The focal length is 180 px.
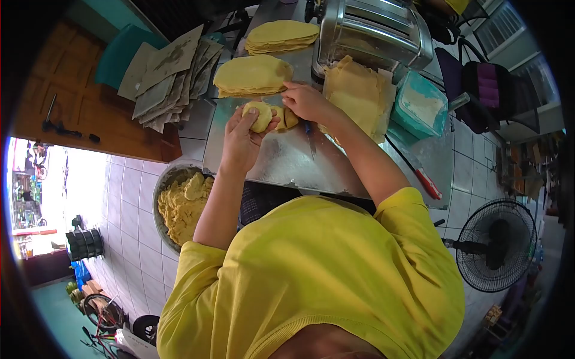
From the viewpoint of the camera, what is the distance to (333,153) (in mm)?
417

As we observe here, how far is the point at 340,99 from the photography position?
365 mm

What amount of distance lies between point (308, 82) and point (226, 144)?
29.6 cm

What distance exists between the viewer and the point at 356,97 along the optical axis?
0.354m

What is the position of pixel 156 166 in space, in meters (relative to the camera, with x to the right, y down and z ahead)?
(-0.982, -0.107, 1.090)

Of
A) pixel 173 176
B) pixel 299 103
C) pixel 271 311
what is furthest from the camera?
pixel 173 176

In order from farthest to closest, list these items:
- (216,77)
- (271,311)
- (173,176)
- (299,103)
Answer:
(173,176) → (216,77) → (299,103) → (271,311)

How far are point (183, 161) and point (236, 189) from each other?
47.6 cm

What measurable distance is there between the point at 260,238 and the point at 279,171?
0.701 ft

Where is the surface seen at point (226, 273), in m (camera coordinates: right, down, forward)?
(-0.075, 0.108, 0.187)

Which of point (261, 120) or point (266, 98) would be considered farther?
point (266, 98)

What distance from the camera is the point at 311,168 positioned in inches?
16.57

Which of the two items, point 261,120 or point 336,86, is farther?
point 336,86

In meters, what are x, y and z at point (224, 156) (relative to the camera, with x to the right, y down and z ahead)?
(-0.108, -0.041, 0.285)

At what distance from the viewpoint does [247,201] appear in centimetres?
52.4

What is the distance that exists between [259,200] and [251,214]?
4.7 cm

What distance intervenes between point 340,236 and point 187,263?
24.5 centimetres

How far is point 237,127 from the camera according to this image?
275 mm

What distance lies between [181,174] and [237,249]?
0.637 metres

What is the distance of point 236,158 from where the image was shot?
28.5cm

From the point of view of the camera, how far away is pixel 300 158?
1.386 feet

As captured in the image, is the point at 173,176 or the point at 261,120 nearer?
the point at 261,120

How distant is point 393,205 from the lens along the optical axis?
26.4 cm
